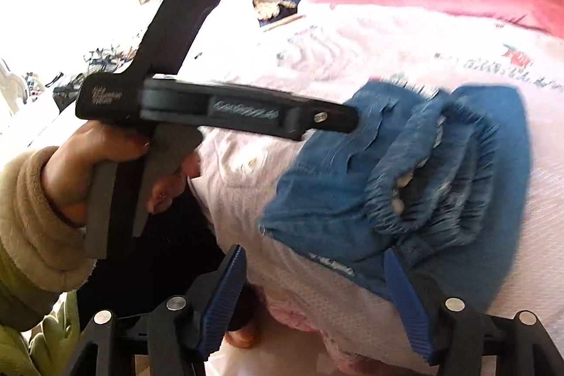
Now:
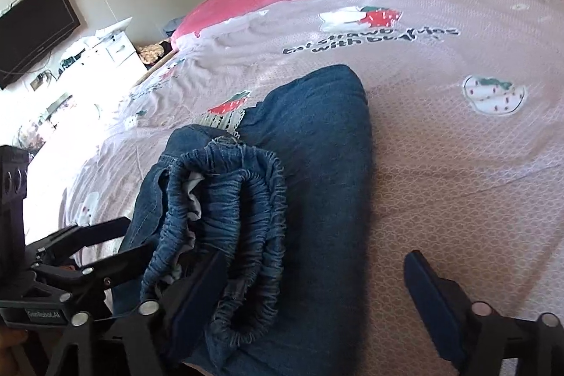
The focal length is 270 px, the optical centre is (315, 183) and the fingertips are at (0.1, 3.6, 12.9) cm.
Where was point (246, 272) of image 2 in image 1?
[462, 195]
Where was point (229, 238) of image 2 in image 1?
[455, 167]
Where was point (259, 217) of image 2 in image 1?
[477, 162]
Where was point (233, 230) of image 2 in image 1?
[459, 163]
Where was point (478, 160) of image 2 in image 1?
out of view
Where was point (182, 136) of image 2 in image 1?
[387, 87]
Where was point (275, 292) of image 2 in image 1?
[482, 213]
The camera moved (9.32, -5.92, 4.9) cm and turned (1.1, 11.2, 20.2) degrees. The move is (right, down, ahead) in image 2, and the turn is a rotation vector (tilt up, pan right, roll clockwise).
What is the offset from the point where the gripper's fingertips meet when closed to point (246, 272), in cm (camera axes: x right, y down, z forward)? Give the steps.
In image 1: (462, 195)
Lens distortion: too large to triangulate
Estimated depth: about 11.7 cm
Right of the camera: about -3.2 cm
Down from the camera: about 4.1 cm
From the fingertips = (right, down, depth) - fingertips = (-3.2, 4.1, 11.7) - (0.1, 3.6, 12.9) = (-3.3, 0.5, -1.2) cm
Is that point where the fingertips would close? maybe
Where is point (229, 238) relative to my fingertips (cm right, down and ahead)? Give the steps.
In image 1: (455, 167)
Lens distortion: too large to triangulate
Estimated depth: about 12.0 cm
Right of the camera: about -4.0 cm
Down from the camera: about 2.6 cm
From the fingertips = (right, down, depth) - fingertips = (-4.0, 2.6, 12.0) - (0.1, 3.6, 12.9) = (-4.1, -1.0, -0.9) cm
Is that point where the fingertips would close? maybe
